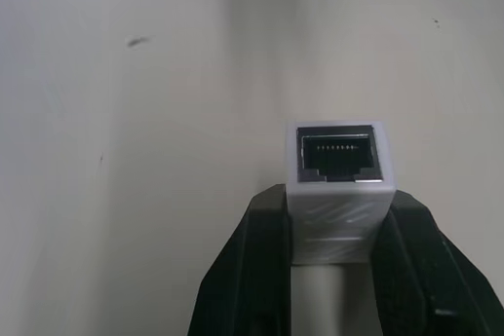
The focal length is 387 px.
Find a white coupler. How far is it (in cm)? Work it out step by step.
Position in the image: (336, 179)
Edges: (287, 194), (395, 189)
Apparent size = √((395 − 287)² + (194 − 189)²) = 108 px
Actual size ≈ 2.1 cm
Distance from the camera = focal length × actual size / apparent size = 387 × 2.1 / 108 = 7.5 cm
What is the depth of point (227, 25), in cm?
13.1
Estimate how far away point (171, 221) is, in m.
0.099
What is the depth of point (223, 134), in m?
0.112
